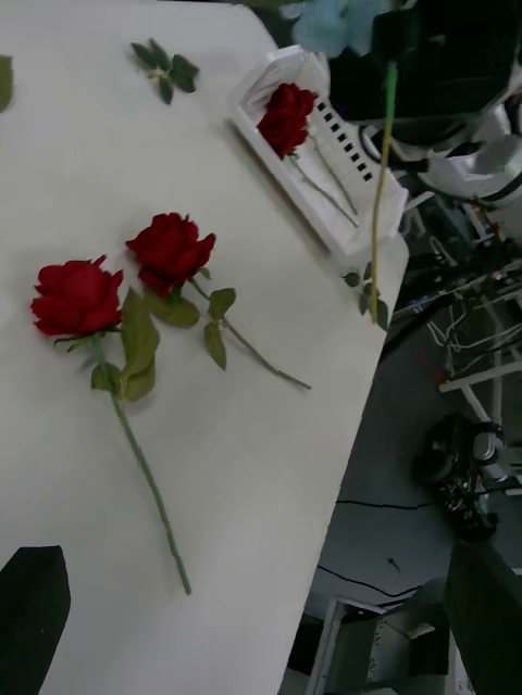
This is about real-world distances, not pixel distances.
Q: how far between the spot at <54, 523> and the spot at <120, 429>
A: 9 cm
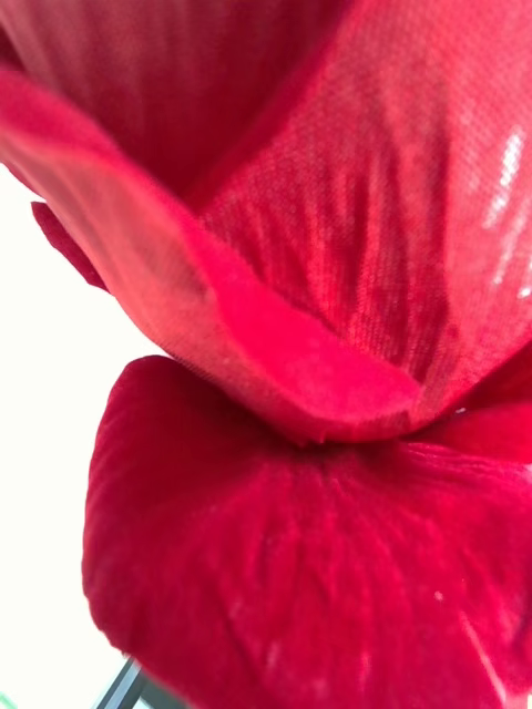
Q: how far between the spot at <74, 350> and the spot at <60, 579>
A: 23 cm
